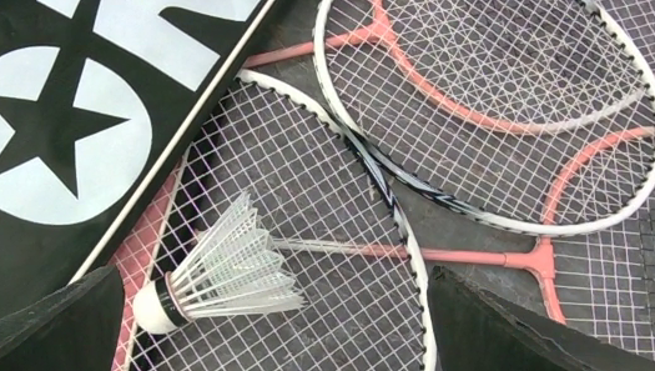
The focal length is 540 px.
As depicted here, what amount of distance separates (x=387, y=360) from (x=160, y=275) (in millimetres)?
133

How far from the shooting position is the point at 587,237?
34.8cm

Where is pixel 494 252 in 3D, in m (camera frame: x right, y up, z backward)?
(0.100, -0.041, -0.332)

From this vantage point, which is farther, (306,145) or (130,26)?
(306,145)

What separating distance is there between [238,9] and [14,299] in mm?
198

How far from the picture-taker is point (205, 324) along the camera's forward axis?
11.29 inches

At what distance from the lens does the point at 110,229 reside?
256 millimetres

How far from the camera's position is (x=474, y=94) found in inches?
14.50

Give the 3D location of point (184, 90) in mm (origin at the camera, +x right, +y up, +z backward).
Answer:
(-78, 51, -290)

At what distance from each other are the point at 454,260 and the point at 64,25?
0.847ft

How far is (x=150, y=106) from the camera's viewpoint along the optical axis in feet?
0.924

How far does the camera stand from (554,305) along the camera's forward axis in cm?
32.6

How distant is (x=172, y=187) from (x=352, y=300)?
119mm

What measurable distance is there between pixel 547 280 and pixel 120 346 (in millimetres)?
247

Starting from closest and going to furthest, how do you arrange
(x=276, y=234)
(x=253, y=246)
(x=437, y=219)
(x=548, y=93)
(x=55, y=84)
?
(x=253, y=246)
(x=55, y=84)
(x=276, y=234)
(x=437, y=219)
(x=548, y=93)

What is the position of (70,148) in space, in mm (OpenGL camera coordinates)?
(-131, 19, -265)

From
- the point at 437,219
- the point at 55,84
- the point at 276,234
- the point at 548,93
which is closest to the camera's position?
the point at 55,84

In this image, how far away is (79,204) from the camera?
0.257 m

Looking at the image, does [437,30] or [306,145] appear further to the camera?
[437,30]

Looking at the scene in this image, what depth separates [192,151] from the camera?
302 mm

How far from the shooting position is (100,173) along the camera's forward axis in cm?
26.4

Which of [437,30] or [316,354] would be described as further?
[437,30]

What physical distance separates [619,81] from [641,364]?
347 mm
